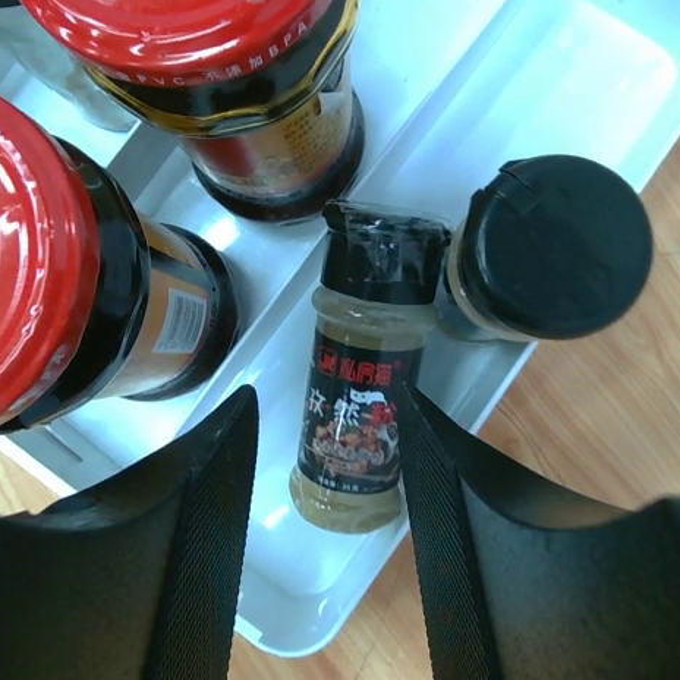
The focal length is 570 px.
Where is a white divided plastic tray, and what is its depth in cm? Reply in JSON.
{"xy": [482, 72], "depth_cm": 22.8}
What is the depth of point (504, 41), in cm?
22.8
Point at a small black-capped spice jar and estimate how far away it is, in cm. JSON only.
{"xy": [551, 248], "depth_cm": 12.1}
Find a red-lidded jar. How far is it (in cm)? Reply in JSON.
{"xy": [232, 63], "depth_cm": 9.8}
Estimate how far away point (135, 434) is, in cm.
22.6
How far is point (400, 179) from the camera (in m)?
0.229
